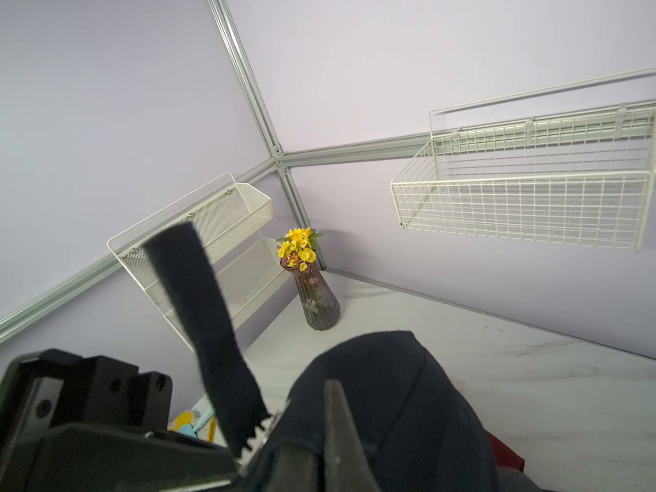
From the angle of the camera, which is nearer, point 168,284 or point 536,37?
point 168,284

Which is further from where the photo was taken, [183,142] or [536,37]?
[183,142]

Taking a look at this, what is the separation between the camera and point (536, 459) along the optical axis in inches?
16.89

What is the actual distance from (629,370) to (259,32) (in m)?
0.946

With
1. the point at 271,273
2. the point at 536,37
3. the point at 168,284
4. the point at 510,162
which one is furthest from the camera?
the point at 271,273

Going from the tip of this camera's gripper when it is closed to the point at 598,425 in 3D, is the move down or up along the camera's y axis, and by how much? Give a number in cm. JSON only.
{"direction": "down", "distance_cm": 20.5}

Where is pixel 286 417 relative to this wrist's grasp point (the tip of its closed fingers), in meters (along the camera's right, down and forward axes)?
(-0.009, -0.002, -0.016)

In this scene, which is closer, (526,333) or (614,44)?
(614,44)

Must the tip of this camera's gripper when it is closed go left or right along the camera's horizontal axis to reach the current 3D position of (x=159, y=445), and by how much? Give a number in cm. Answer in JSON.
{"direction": "left", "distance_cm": 5.5}

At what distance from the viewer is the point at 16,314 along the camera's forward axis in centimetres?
47.7

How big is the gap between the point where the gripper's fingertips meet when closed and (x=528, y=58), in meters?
0.479

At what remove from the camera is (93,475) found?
0.087 m

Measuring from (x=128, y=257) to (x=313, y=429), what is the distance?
66.6 centimetres

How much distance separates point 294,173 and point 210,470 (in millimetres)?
804

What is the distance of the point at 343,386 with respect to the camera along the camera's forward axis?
10.8 cm

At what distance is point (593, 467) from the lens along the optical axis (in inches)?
15.96

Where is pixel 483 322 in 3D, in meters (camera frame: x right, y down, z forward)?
(0.345, 0.158, 0.633)

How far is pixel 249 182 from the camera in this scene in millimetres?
786

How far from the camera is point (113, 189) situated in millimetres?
566

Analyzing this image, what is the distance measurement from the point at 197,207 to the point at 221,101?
26.7cm

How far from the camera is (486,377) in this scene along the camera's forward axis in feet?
1.774

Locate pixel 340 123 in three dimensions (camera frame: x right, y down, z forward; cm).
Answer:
(2.8, -26.3, 62.8)

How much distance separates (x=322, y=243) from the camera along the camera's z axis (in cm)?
96.5

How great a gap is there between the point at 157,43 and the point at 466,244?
31.19 inches

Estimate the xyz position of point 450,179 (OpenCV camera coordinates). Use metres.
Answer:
(0.231, -0.119, 0.530)

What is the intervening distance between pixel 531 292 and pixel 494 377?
17.7cm

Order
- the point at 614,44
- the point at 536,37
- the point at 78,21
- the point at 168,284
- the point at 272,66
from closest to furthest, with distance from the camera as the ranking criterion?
the point at 168,284
the point at 614,44
the point at 536,37
the point at 78,21
the point at 272,66
